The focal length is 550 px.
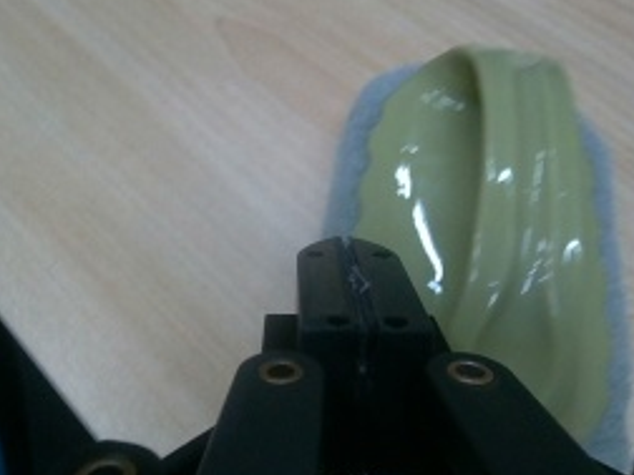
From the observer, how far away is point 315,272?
0.324 ft

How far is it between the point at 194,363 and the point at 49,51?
0.445 ft

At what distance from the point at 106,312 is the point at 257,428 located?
0.344 ft

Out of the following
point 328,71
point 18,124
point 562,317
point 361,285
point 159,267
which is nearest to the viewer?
point 361,285

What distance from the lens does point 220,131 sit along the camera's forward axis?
7.37 inches

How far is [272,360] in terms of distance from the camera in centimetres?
7.5

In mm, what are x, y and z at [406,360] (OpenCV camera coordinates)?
(13, 18, 80)

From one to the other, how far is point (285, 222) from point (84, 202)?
64 mm

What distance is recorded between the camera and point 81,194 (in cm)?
17.1

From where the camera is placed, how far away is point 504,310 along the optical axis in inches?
4.71

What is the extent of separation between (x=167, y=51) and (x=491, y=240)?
0.143m

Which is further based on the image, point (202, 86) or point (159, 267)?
point (202, 86)

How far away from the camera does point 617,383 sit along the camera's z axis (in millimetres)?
153

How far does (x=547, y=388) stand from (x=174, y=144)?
13.3 cm

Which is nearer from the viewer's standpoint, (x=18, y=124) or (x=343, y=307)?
(x=343, y=307)

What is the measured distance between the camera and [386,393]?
79 mm

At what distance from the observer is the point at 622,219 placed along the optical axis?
18.1cm

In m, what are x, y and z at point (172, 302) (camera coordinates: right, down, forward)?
(-0.042, 0.019, 0.154)

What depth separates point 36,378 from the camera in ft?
0.498

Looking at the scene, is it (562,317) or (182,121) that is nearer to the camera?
(562,317)

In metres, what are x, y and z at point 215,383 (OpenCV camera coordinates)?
(-0.027, 0.039, 0.144)

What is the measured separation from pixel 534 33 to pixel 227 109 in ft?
0.414

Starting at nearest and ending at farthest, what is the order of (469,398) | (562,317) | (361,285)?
(469,398)
(361,285)
(562,317)
